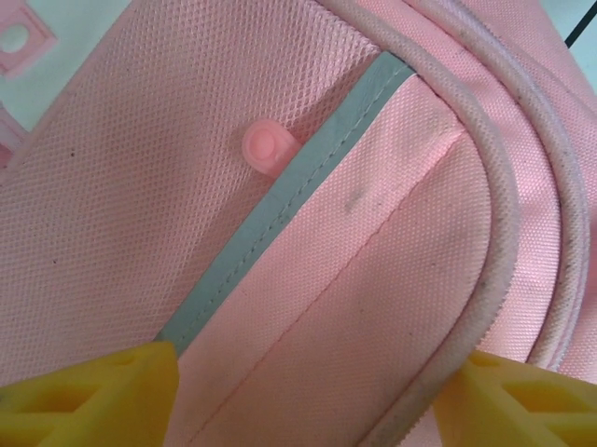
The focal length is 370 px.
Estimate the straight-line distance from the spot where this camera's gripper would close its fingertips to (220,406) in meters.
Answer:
0.026

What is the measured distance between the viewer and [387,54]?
0.087 meters

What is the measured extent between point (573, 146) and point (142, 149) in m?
0.123

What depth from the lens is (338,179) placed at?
8.8 cm

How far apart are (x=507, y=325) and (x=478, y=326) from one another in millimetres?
23

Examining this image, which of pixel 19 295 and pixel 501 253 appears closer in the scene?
pixel 501 253

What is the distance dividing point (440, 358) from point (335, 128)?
0.057 m

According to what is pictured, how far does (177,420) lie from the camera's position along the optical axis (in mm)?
99

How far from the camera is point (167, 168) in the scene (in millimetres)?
99

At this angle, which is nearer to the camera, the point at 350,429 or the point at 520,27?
the point at 350,429

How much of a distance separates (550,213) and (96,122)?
12.6 cm

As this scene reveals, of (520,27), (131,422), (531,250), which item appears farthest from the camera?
(520,27)

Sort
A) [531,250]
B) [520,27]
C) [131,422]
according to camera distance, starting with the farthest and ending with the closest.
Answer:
1. [520,27]
2. [531,250]
3. [131,422]

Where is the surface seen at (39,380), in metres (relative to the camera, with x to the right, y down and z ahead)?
(-0.050, 0.030, 0.071)

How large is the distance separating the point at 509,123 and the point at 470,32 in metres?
0.027

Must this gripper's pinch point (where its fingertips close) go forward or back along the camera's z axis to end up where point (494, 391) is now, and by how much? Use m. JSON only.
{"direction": "back", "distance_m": 0.027}

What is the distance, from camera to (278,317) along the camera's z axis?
0.302 ft

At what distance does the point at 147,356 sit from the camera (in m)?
0.081

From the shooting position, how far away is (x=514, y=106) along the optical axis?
0.100 metres

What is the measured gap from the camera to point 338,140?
8.7 centimetres

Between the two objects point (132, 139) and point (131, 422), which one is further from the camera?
point (132, 139)

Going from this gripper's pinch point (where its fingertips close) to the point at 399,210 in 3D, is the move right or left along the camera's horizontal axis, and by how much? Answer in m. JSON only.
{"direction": "right", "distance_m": 0.023}

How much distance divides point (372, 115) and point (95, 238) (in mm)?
82

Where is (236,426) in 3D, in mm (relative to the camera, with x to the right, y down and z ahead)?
(-16, 52, 95)

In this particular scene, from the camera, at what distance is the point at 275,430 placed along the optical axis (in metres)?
0.091

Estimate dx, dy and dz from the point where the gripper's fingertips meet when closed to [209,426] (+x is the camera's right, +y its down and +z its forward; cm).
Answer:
(-2.5, 1.9, 0.4)

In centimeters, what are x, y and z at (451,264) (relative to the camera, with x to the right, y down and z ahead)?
(3.5, 0.9, 8.2)
